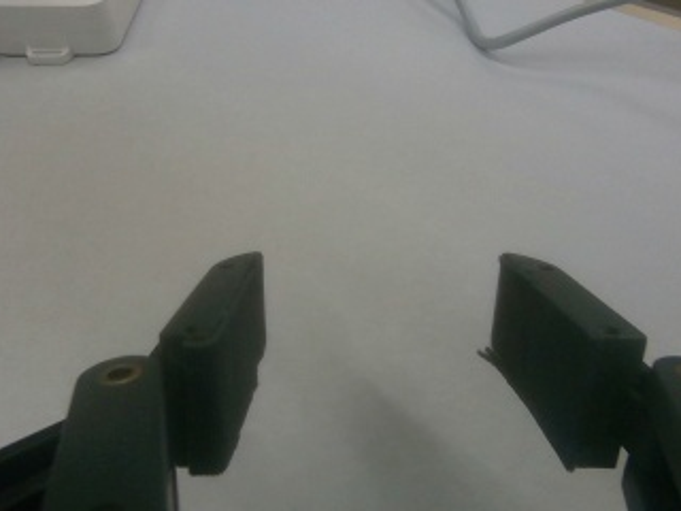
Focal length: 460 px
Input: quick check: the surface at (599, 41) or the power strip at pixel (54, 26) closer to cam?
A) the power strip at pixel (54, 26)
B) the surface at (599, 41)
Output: A)
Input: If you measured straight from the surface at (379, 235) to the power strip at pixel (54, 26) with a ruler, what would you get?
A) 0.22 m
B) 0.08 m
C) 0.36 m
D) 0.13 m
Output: A)
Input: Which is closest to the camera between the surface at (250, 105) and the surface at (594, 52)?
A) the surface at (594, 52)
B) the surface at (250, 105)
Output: B)
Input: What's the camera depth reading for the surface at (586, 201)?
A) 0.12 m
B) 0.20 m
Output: B)
